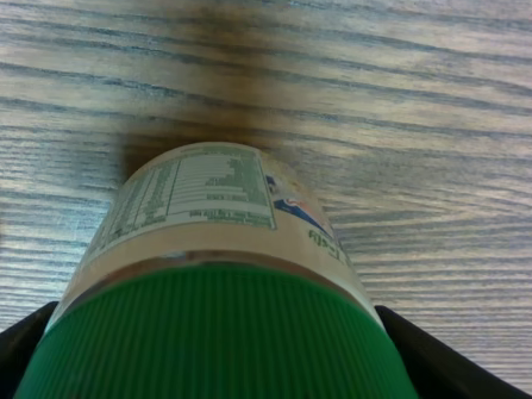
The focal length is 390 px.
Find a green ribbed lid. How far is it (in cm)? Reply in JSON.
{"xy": [204, 331], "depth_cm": 5.4}
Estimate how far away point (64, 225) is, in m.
0.124
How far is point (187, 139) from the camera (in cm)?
11.3
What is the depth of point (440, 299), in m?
0.138
